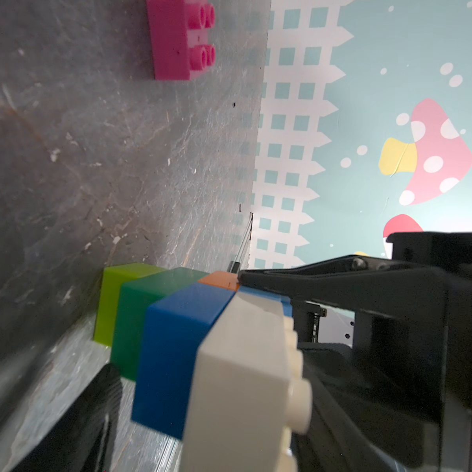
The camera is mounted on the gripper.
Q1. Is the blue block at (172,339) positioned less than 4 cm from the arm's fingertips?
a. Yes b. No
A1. a

